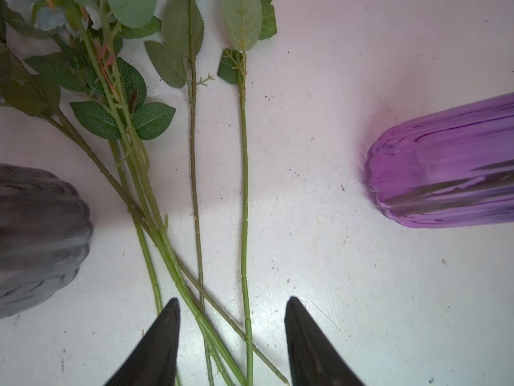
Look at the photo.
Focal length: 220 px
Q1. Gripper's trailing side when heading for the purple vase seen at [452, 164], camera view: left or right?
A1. Left

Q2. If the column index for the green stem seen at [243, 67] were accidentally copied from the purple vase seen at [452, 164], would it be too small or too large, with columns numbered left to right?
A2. Too large

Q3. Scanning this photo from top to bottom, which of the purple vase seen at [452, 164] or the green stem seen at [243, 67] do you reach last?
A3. The purple vase

